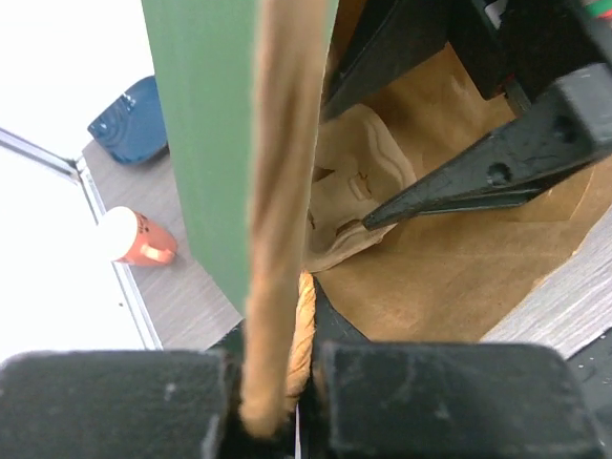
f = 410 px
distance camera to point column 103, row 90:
72.5 cm
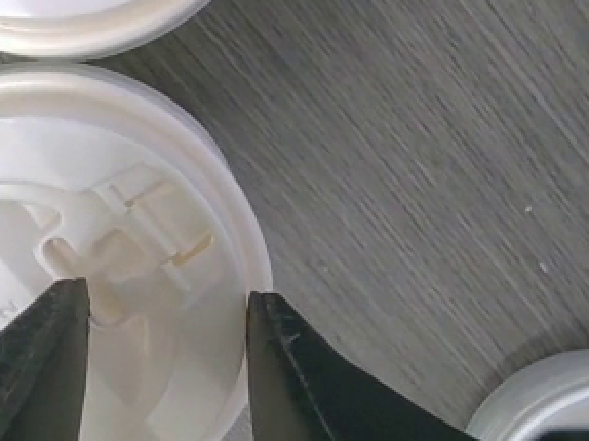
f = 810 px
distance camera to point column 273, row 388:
11.0 cm
